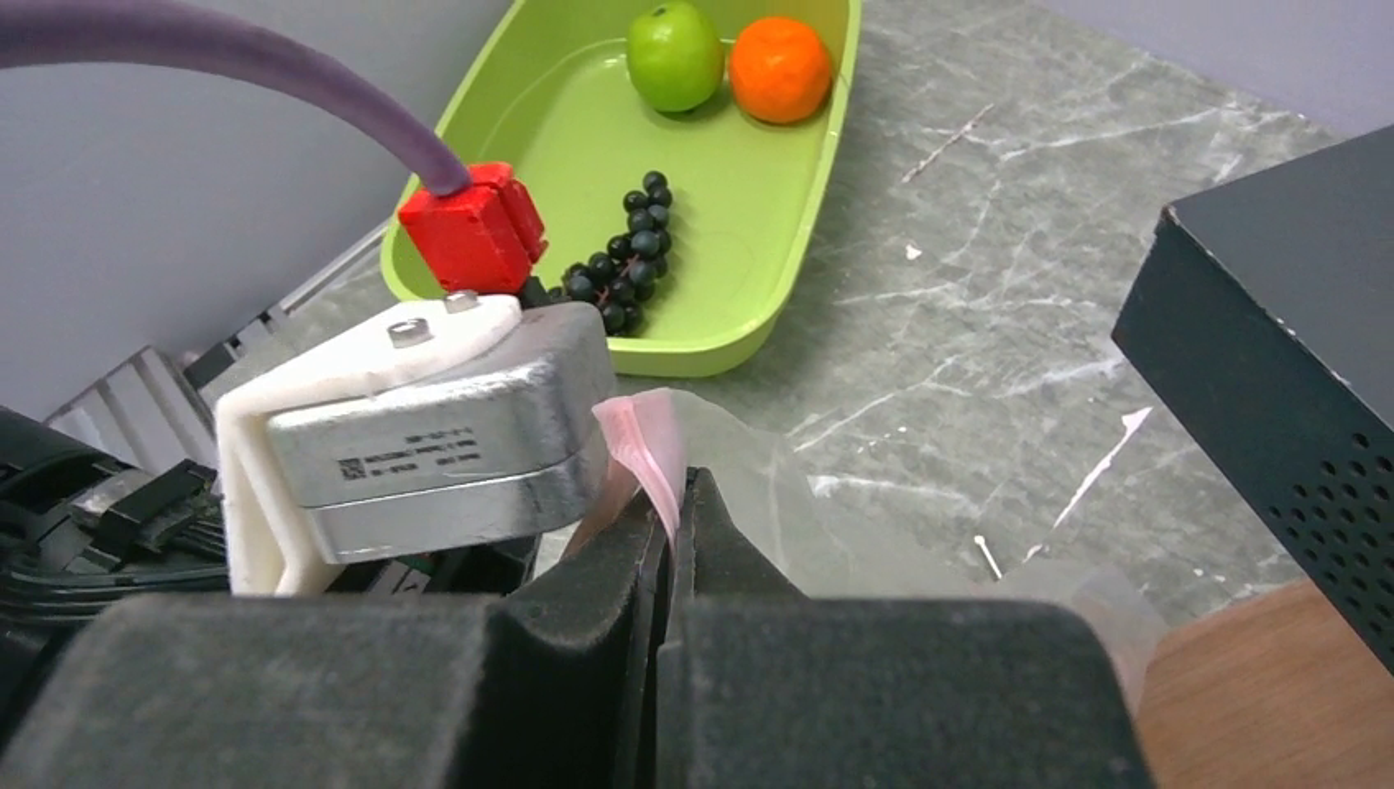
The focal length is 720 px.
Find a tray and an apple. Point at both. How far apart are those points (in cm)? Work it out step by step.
Tray: at (549, 114), depth ≈ 60.5 cm
Apple: at (674, 53), depth ≈ 53.8 cm
Gap in the image plane ≈ 11.1 cm
Depth gap = 60.5 − 53.8 = 6.7 cm
Straight-line distance = √(gap in the image plane² + depth gap²) = √(11.1² + 6.7²) = 13.0 cm
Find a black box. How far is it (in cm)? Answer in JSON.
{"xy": [1256, 321], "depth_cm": 13.4}
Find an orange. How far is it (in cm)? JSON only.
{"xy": [781, 61], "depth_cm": 53.1}
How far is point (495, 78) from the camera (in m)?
0.550
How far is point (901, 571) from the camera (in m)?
0.404
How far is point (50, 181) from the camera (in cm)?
44.9
